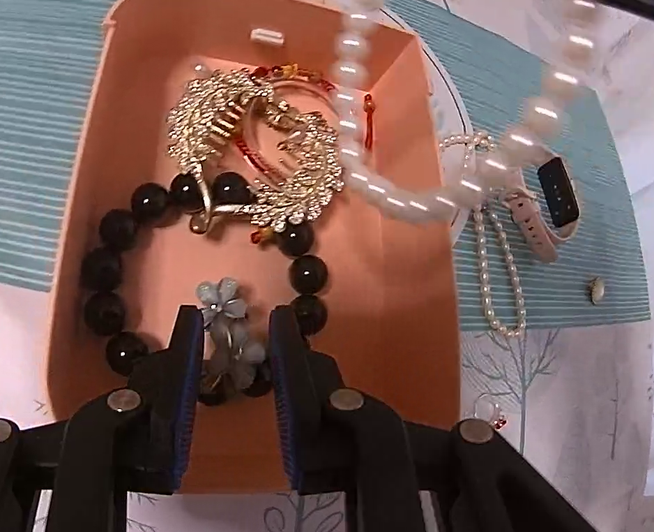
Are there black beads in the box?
Yes, there are round black beads in the box.
How far is the grey flower hair clip at (x=224, y=320) from the rhinestone hair comb at (x=256, y=152)?
0.069 m
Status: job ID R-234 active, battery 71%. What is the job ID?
R-234
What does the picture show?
A black gripper reaches into an open pink box of jewellery, with pearl strands and a pink-banded watch nearby.
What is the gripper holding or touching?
The gripper's jaws are around the grey flower piece in the box.
